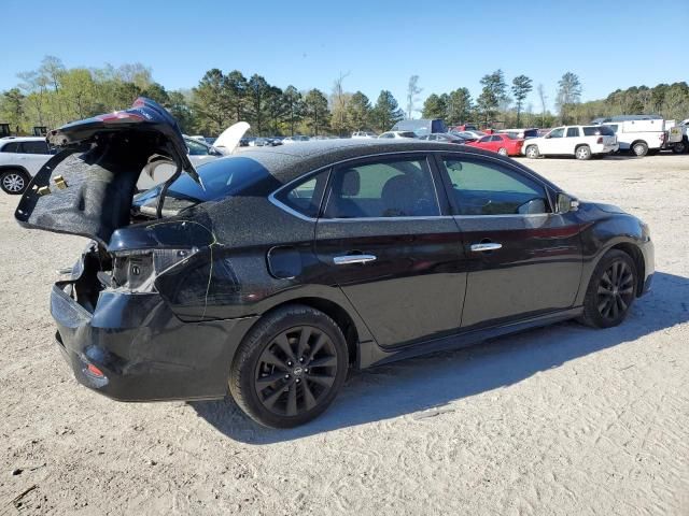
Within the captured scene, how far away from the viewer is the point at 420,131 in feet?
134

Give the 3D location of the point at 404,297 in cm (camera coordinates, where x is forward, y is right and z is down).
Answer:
(336, 38, 25)

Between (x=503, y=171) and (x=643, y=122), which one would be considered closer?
(x=503, y=171)

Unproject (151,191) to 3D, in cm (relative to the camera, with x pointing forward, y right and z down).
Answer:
(365, -133, -46)

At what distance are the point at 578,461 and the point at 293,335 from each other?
1.67 meters

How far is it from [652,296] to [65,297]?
5357mm

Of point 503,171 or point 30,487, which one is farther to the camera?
point 503,171

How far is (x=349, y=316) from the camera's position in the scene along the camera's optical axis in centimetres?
321

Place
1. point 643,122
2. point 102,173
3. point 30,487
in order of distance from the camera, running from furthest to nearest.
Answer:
point 643,122, point 102,173, point 30,487

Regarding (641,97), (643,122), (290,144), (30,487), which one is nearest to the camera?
(30,487)

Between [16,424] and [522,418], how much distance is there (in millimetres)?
3012

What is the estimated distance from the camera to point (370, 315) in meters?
3.26

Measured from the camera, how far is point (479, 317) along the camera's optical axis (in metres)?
3.74

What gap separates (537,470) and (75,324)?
255 cm

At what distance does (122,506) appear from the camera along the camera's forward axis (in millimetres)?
2461

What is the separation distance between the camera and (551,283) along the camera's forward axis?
13.4 ft

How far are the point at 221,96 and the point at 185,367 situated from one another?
79.4 metres

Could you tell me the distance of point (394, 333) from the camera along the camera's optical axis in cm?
340

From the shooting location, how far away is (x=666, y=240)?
7.89 metres

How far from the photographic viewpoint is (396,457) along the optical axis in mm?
2822

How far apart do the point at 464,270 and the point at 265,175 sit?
1.46m

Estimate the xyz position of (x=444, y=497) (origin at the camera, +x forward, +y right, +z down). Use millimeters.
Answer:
(2520, 474, 1140)
